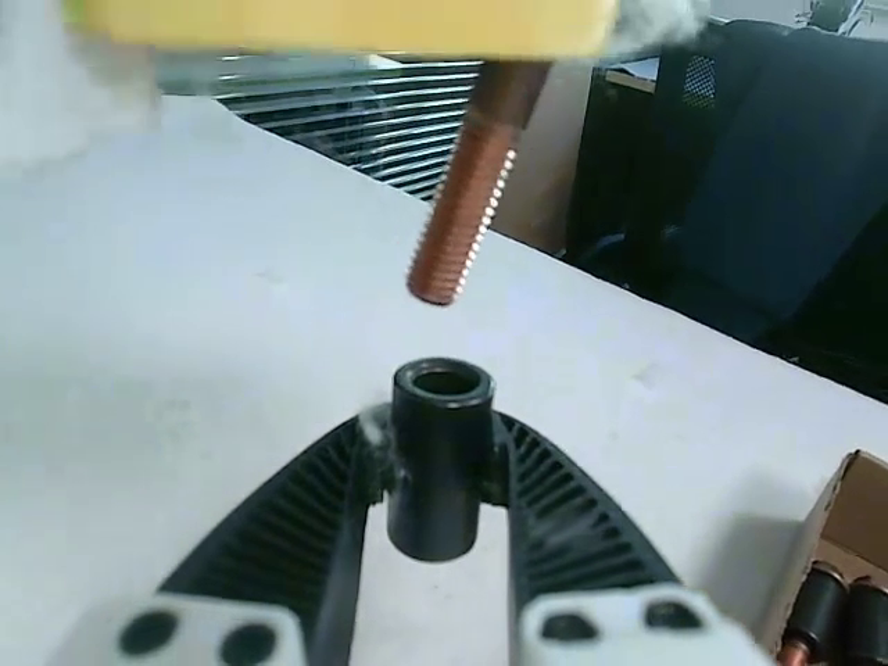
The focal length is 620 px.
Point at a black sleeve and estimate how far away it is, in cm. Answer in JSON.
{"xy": [443, 487], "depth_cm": 12.0}
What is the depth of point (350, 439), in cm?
12.1
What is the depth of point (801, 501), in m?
0.29
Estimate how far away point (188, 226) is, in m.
0.45
